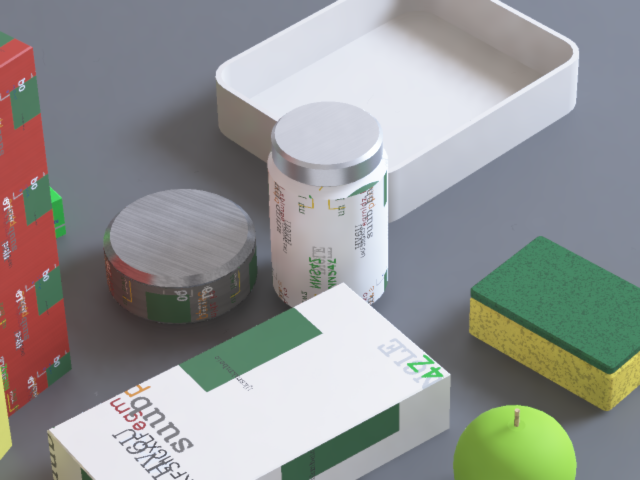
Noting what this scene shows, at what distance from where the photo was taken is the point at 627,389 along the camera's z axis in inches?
47.52

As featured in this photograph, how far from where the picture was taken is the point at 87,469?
112.3 centimetres

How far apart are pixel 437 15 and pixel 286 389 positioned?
403mm

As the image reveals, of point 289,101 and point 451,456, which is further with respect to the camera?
point 289,101

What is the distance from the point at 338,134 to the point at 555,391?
0.588 feet

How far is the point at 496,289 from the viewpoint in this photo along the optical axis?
1230 millimetres

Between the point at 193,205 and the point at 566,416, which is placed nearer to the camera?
the point at 566,416

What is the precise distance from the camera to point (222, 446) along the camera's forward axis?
1.13 meters

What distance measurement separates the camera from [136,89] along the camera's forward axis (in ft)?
4.71

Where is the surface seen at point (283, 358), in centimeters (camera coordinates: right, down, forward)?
(-1.9, 6.1, 118.2)

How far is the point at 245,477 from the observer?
1.12 m

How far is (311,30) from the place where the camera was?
143.1 cm

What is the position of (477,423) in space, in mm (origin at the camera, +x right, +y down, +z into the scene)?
(78, 91, 1127)

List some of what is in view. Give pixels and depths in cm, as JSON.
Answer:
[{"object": "sponge", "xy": [562, 321], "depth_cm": 120.9}, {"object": "tray", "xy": [412, 80], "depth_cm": 143.2}]

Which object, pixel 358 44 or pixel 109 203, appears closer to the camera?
pixel 109 203

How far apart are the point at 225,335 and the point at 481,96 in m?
0.26

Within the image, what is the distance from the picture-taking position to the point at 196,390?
3.821 feet

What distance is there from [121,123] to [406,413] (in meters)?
0.34
